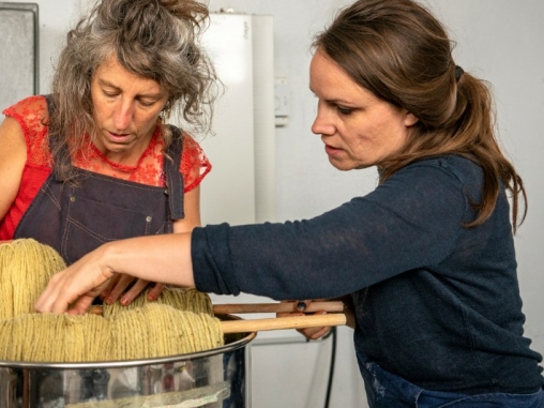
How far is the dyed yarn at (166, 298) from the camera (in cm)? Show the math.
Endpoints: (97, 305), (212, 305)
Real span ≈ 18.7 cm
Apparent span = 212 − 97 = 115 px
Focal length ≈ 730 px
Distance = focal length × real span / apparent span = 730 × 18.7 / 115 = 118.7 cm
